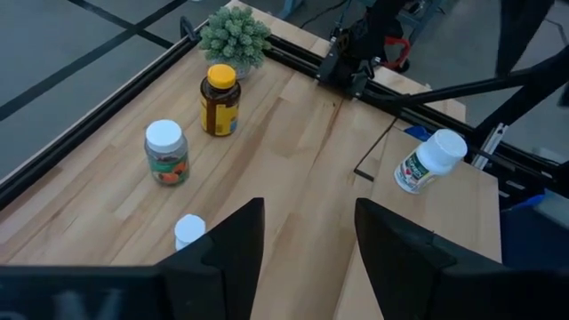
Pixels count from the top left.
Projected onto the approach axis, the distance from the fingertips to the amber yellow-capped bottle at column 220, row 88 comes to 41 centimeters.
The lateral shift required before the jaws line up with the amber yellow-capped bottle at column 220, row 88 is 12 centimeters to the left.
